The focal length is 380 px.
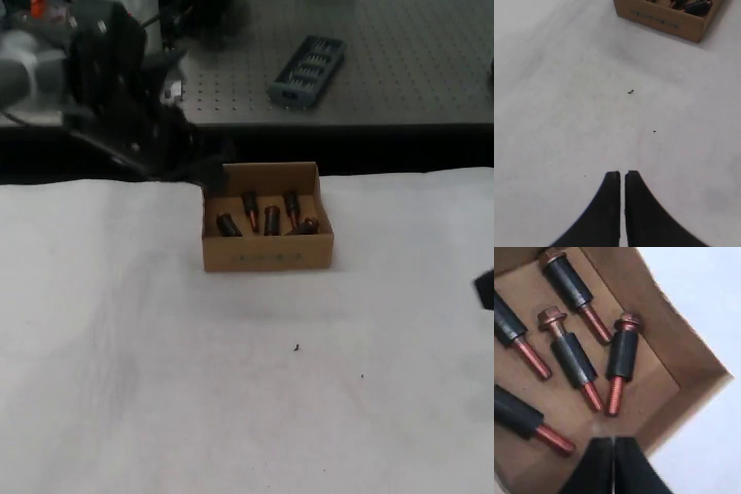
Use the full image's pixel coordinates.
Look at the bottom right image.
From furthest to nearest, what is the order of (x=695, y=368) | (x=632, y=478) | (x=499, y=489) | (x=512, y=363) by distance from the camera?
(x=695, y=368), (x=512, y=363), (x=499, y=489), (x=632, y=478)

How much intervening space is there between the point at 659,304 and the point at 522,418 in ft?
0.36

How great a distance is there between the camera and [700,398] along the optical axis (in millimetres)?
229

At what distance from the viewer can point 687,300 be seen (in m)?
0.30

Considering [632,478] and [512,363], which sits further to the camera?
[512,363]

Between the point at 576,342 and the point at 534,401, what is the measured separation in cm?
4.3

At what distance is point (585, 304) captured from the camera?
24.9cm

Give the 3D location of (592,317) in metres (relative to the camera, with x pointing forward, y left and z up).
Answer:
(0.251, 0.016, 0.035)

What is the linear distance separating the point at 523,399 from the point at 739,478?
16.7 centimetres

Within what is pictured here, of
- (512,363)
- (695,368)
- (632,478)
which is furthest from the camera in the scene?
(695,368)

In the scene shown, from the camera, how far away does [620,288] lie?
0.26m

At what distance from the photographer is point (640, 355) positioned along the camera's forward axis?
267 mm

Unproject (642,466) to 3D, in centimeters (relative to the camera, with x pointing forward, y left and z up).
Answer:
(9.6, -0.6, -2.4)

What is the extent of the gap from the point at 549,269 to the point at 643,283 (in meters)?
0.06

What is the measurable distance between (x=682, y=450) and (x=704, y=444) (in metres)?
0.02

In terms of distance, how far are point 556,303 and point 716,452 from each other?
155mm

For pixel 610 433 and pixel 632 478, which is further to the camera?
pixel 610 433

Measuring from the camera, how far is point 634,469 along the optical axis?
9.4 centimetres

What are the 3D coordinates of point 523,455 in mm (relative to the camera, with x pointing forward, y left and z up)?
(218, 53, -48)

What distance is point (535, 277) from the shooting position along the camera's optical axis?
24.8 cm

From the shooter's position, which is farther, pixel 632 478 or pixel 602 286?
pixel 602 286

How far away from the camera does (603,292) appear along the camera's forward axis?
0.876ft

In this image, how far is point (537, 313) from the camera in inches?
9.53
